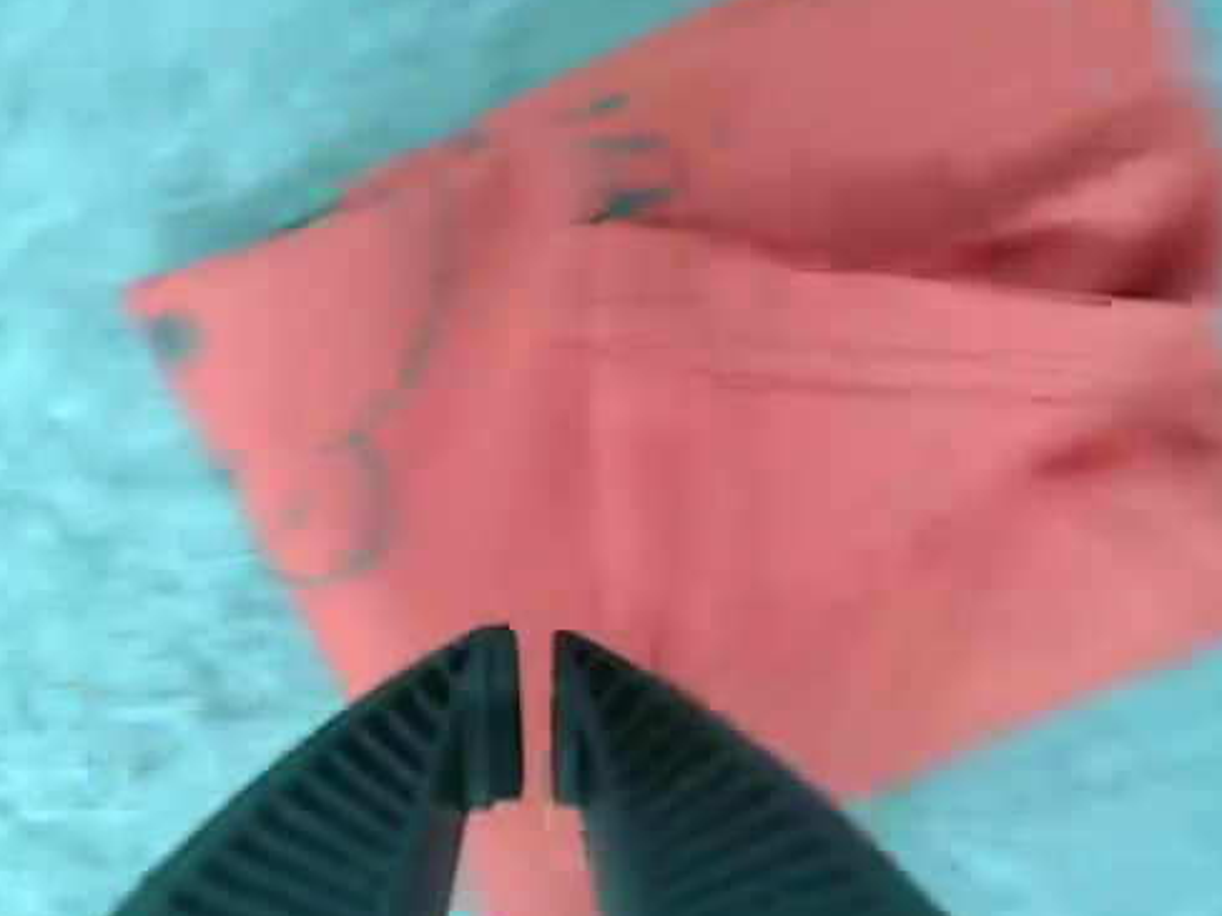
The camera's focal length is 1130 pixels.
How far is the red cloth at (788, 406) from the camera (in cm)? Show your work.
Real size ≈ 14.4 cm
Edges: (614, 55), (959, 749)
Size in pixels = √((959 - 614)² + (749 - 55)²) = 775 px
Depth = focal length · real size / size in pixels = 1130 · 14.4 / 775 = 21.0 cm
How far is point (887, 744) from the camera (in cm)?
21.8
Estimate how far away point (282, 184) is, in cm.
20.0
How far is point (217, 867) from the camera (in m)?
0.09
